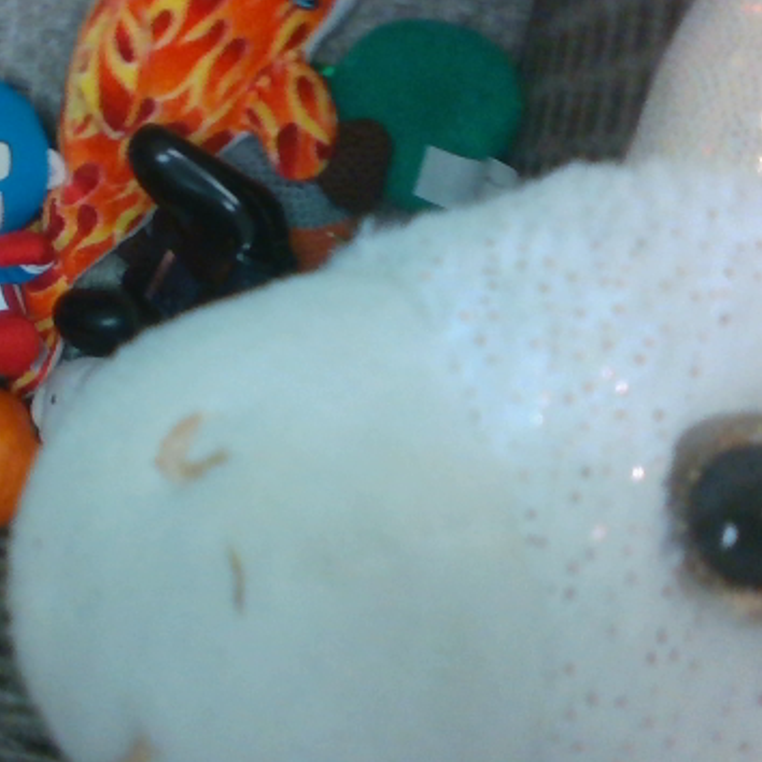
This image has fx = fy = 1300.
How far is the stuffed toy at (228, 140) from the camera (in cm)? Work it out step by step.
Actual span ≈ 13.1 cm
Edge pixels: (68, 85), (318, 172)
Span in pixels = √((318 - 68)² + (172 - 85)²) = 265 px
Depth = focal length × actual span / span in pixels = 1300 × 13.1 / 265 = 64.3 cm
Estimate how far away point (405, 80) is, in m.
0.627
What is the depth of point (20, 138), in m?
0.660
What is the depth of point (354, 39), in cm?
64.6
